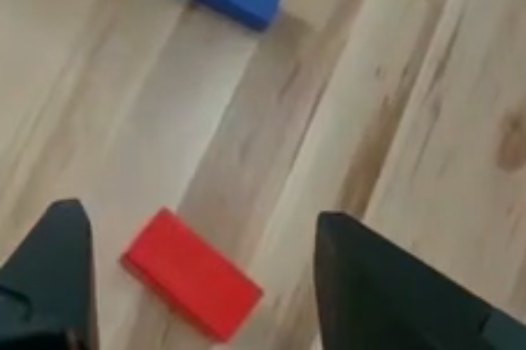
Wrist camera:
Which direction must the small red block at (x=172, y=260) be moved, horizontally, to be centred in the photograph?
A) left
B) right
Answer: B) right
Is the width of the small red block at (x=172, y=260) shorter than 6 centimeters?
A) No
B) Yes
Answer: B) Yes
